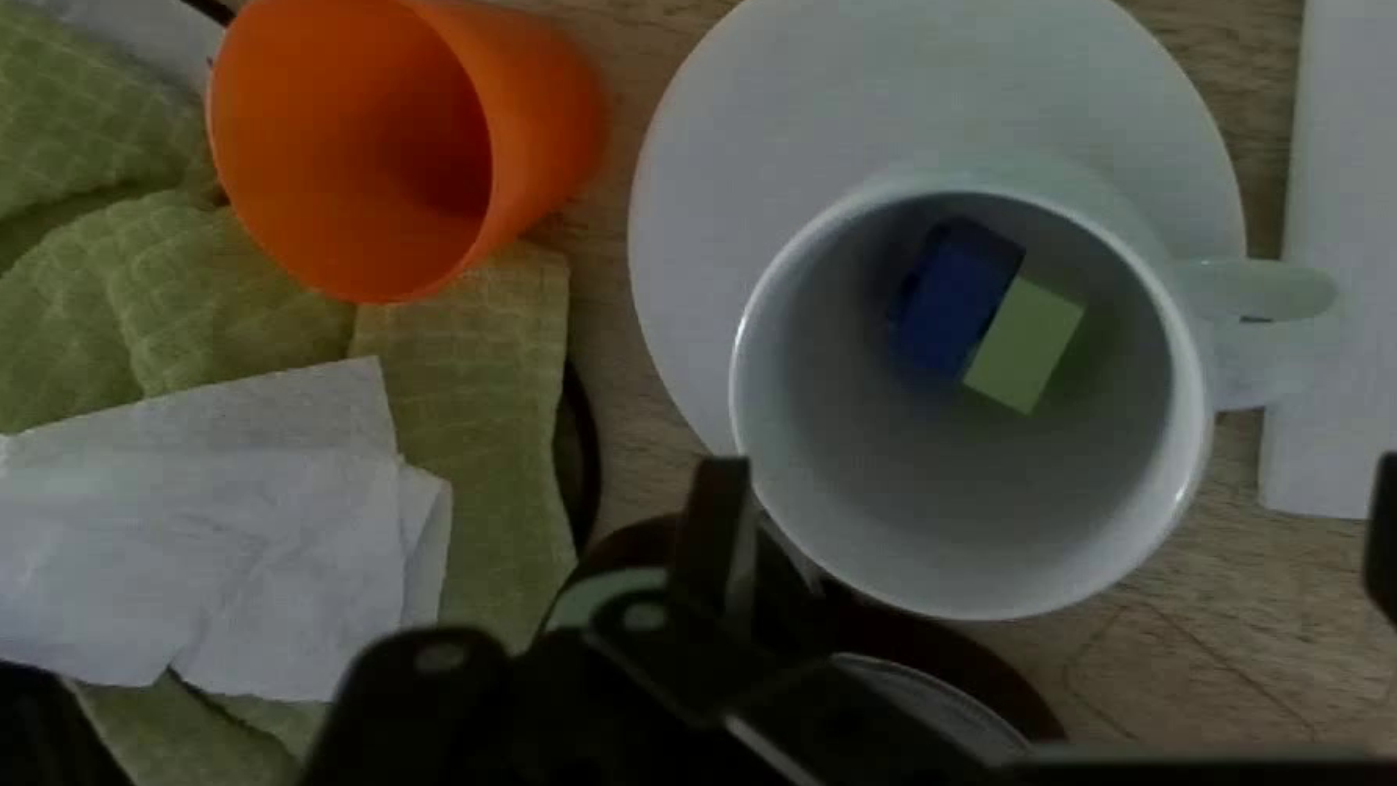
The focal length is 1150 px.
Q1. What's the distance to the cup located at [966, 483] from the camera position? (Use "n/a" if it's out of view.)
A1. 27.6 cm

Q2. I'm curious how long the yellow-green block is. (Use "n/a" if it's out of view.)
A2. 3.1 cm

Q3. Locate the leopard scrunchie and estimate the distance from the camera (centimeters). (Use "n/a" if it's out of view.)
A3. n/a

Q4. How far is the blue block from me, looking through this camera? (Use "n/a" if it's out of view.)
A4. 28.6 cm

